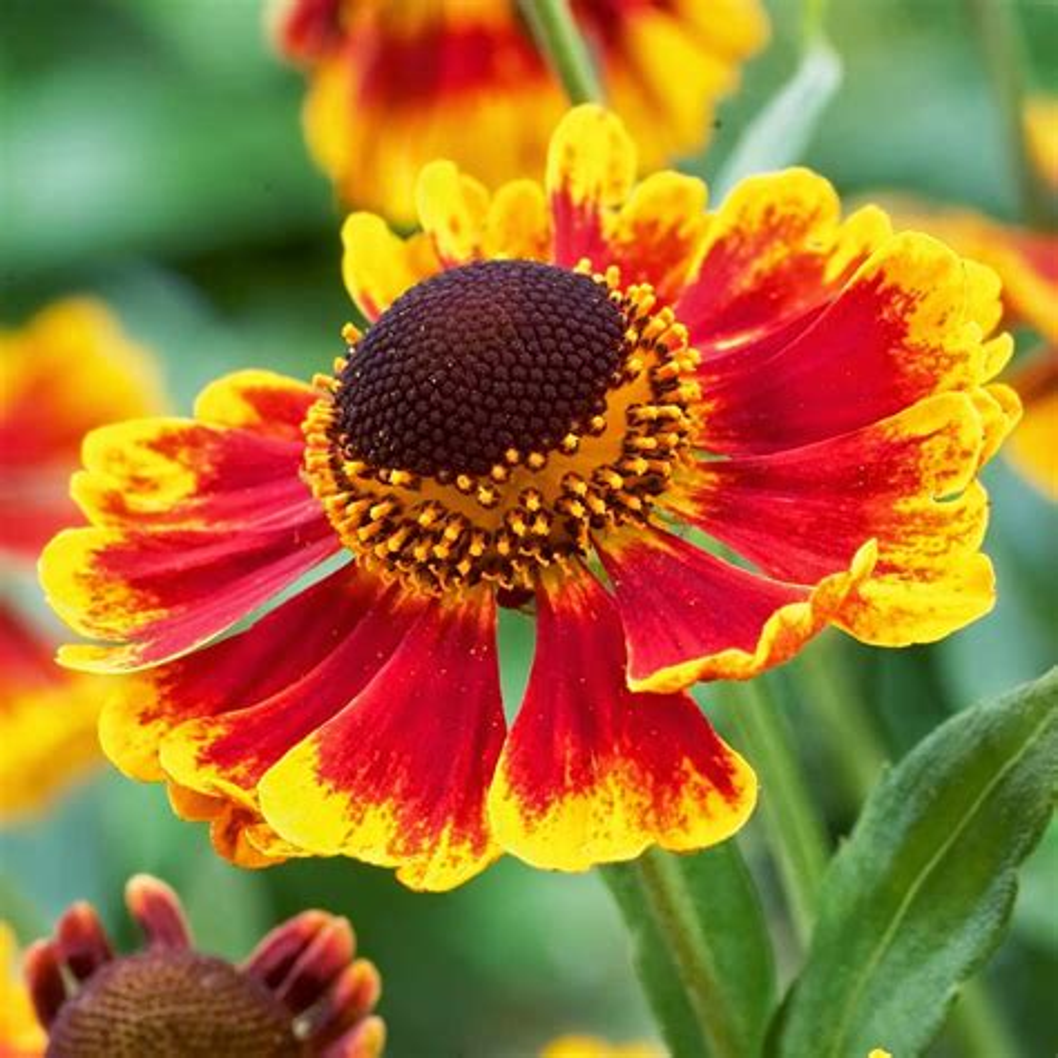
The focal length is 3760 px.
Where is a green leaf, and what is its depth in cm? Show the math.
Position in the image: (784, 119)
Edge pixels: (722, 197), (835, 52)
Apparent span = √((835 - 722)² + (197 - 52)²) = 184 px
True span ≈ 1.2 cm
Distance from the camera = focal length · true span / apparent span = 3760 · 1.2 / 184 = 24.5 cm
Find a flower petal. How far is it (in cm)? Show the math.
Position in the image: (864, 507)
Edge pixels: (677, 501), (983, 532)
Apparent span = √((983 - 677)² + (532 - 501)²) = 308 px
True span ≈ 1.6 cm
Distance from the camera = focal length · true span / apparent span = 3760 · 1.6 / 308 = 19.5 cm
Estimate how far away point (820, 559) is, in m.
0.198
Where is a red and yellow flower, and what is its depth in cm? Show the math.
Position in the image: (543, 510)
Edge pixels: (101, 731), (998, 302)
Apparent span = √((998 - 101)² + (731 - 302)²) = 994 px
True span ≈ 5.4 cm
Distance from the camera = focal length · true span / apparent span = 3760 · 5.4 / 994 = 20.4 cm
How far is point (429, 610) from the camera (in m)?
0.207
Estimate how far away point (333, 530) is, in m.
0.215
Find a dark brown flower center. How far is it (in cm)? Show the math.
Position in the image: (481, 369)
Edge pixels: (340, 425), (619, 313)
Apparent span = √((619 - 340)² + (425 - 313)²) = 301 px
True span ≈ 1.6 cm
Distance from the camera = focal length · true span / apparent span = 3760 · 1.6 / 301 = 20.0 cm
